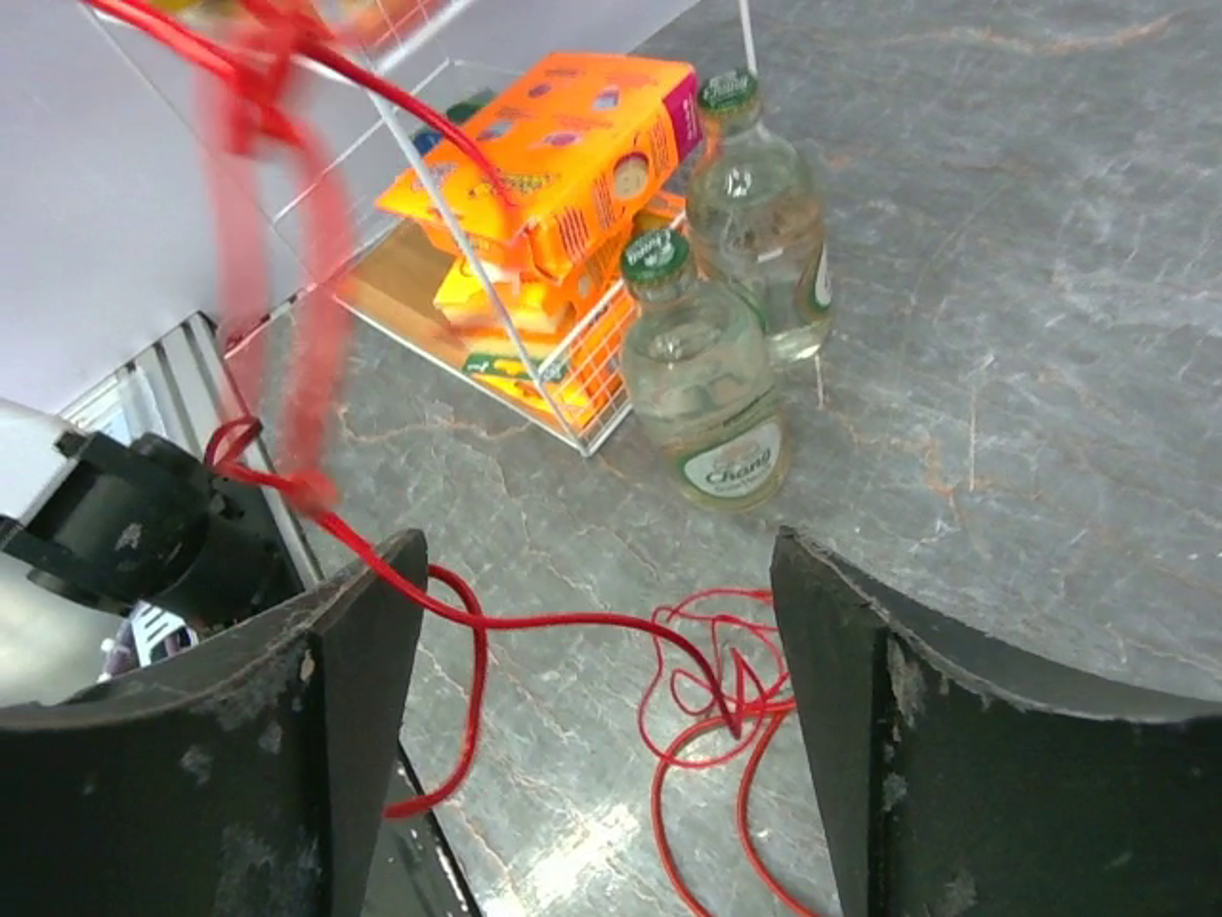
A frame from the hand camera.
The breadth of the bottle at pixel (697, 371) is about 2.4 inches.
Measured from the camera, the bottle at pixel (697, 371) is 12.0 inches away.
